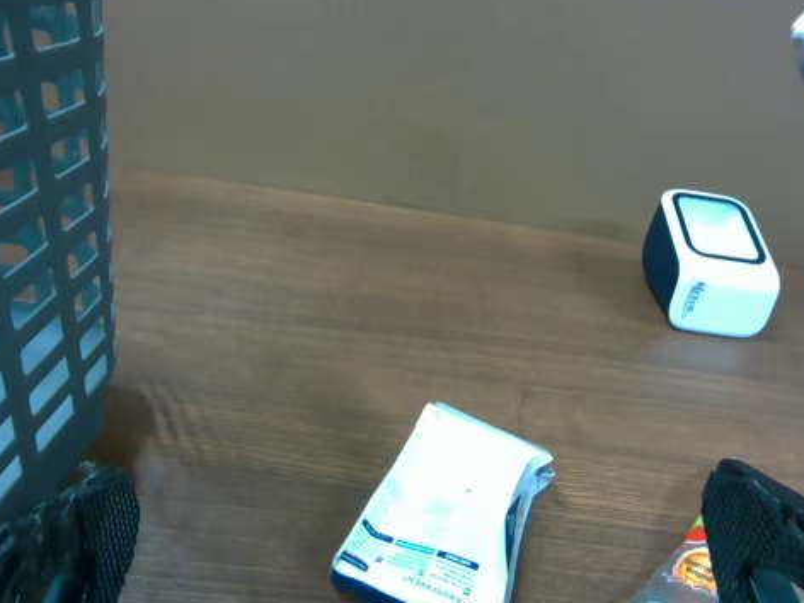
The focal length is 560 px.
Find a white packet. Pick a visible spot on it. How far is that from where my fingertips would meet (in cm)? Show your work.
Where the fingertips would meet: at (418, 493), depth ≈ 9.5 cm
White packet: at (431, 545), depth ≈ 25.0 cm
Ahead = object depth - fingertip depth = 25.0 - 9.5 = 15.5 cm
Right of the fingertips ≈ 0.5 cm
Down from the fingertips ≈ 7.9 cm
Straight-line distance = √(ahead² + right² + down²) = √(15.5² + 0.5² + 7.9²) = 17.4 cm
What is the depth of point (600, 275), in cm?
54.8
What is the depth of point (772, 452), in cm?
36.7
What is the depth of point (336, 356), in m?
0.39
